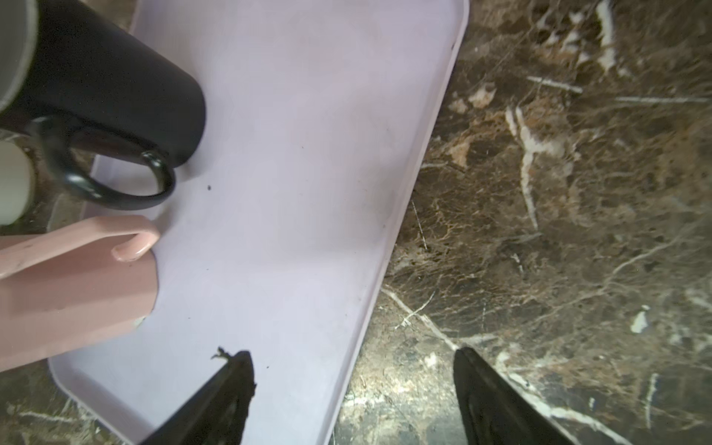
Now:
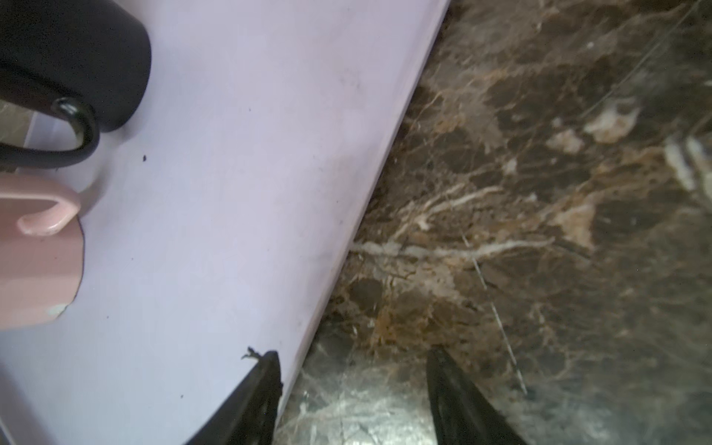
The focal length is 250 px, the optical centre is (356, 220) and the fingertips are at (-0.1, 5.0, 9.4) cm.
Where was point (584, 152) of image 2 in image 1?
[467, 113]
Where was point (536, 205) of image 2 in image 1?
[440, 143]
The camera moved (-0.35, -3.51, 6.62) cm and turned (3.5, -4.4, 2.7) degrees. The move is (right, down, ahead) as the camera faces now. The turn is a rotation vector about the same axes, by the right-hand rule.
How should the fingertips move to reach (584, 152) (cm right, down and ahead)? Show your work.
In image 1: (467, 113)
Lens distortion: small
Without the rotation = (467, 113) rotated by (-3.5, 4.4, -2.7) degrees = (483, 122)
Disparity in x = 483 - 584 = -101 px
Pixels from centre = 483 - 356 = 127 px
Depth = (focal length × move right - pixels from centre × move ahead) / disparity = (250 × (-0.35) - 127 × 6.62) / (-101) = (-87.5 - 840.74) / (-101) = -928.24 / (-101) = 9.2 cm
Right of the camera = (x - centre x) × depth / focal length = (584 - 356) × 9.2 / 250 = 8.4 cm
Down from the camera = (y - centre y) × depth / focal length = (152 - 220) × 9.2 / 250 = -2.5 cm
From the fingertips = (right, down, depth) - fingertips = (8.4, -2.5, 9.2) - (-0.1, 5.0, 9.4) = (8.5, -7.5, -0.2) cm
Is that point where the fingertips would close? no
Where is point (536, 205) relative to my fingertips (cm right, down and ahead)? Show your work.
In image 1: (440, 143)
Lens distortion: small
Without the rotation = (440, 143) rotated by (-3.5, 4.4, -2.7) degrees = (457, 153)
Disparity in x = 457 - 536 = -79 px
Pixels from centre = 457 - 356 = 101 px
Depth = (focal length × move right - pixels from centre × move ahead) / disparity = (250 × (-0.35) - 101 × 6.62) / (-79) = (-87.5 - 668.62) / (-79) = -756.12 / (-79) = 9.6 cm
Right of the camera = (x - centre x) × depth / focal length = (536 - 356) × 9.6 / 250 = 6.9 cm
Down from the camera = (y - centre y) × depth / focal length = (205 - 220) × 9.6 / 250 = -0.6 cm
From the fingertips = (right, down, depth) - fingertips = (6.9, -0.6, 9.6) - (-0.1, 5.0, 9.4) = (7.0, -5.6, 0.2) cm
Is that point where the fingertips would close? no
